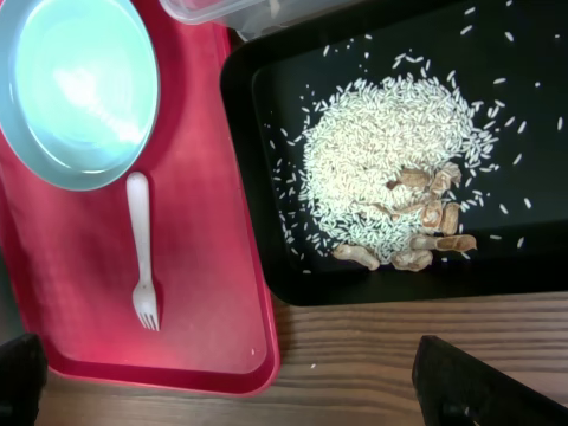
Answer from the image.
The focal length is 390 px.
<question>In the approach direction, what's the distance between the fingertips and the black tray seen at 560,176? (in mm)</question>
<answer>152 millimeters</answer>
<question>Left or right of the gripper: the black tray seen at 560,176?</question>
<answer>right</answer>
